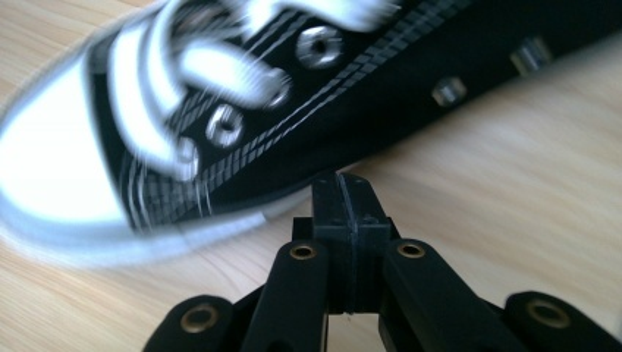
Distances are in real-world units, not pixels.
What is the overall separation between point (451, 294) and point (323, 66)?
0.304 feet

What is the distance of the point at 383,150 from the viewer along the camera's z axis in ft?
0.440

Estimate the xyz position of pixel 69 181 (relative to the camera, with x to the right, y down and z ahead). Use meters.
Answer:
(-0.100, 0.002, 0.132)

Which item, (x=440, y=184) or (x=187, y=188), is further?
(x=440, y=184)

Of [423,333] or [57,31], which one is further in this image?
[57,31]

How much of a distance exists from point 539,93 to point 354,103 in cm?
8.6

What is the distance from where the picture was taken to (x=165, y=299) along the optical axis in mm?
136

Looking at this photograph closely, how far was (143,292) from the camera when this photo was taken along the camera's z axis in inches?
5.40

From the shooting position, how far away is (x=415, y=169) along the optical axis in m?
0.133

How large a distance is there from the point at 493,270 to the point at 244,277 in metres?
0.102

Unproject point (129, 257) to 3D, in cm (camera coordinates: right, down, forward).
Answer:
(-7.9, 3.6, 13.9)

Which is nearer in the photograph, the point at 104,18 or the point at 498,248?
the point at 498,248

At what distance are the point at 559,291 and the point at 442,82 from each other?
94mm

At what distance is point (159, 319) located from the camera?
0.445 ft

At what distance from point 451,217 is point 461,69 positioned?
0.195ft

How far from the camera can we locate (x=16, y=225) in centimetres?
13.9

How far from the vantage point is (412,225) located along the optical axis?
0.131m

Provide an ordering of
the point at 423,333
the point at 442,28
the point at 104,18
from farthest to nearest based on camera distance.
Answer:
the point at 104,18 → the point at 442,28 → the point at 423,333

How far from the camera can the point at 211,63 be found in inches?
4.10

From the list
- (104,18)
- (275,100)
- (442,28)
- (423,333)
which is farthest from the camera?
(104,18)

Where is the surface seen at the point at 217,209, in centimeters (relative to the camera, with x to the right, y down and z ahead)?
(-3.3, 1.2, 11.3)

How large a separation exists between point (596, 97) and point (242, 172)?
14.6cm

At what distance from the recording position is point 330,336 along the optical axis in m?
0.129
